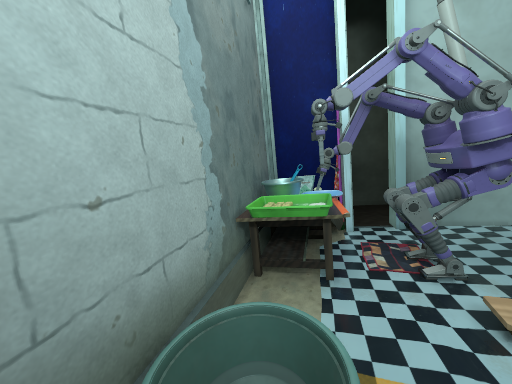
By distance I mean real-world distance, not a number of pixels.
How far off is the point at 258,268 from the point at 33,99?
1120 mm

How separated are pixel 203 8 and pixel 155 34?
0.460m

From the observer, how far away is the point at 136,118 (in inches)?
22.53

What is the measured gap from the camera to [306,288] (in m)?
1.094

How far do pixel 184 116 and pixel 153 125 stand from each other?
17.4 cm

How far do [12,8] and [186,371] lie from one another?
815 millimetres

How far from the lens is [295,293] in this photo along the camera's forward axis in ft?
3.488

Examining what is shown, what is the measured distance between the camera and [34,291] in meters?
0.352

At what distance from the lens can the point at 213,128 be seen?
3.268 ft

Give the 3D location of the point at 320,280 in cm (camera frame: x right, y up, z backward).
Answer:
(33.6, -46.2, -114.9)

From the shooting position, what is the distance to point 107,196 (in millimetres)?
482

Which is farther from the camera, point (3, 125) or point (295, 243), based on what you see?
point (295, 243)

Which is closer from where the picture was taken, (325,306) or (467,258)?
(325,306)

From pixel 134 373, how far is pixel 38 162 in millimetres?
510

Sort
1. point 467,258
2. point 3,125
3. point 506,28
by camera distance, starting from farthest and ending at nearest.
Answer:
point 506,28 > point 467,258 > point 3,125

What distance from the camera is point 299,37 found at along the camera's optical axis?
6.011ft

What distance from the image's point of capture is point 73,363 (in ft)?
1.313

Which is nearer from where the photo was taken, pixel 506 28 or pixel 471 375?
pixel 471 375

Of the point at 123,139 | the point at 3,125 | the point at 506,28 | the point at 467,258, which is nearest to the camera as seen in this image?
the point at 3,125

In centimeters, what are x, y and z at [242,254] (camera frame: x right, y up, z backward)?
(-7.2, -33.4, -117.8)

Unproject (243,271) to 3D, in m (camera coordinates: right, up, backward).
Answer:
(-0.067, -0.424, -1.175)

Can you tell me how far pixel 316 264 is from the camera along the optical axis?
1.152 meters

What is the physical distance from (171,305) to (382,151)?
101.99 inches
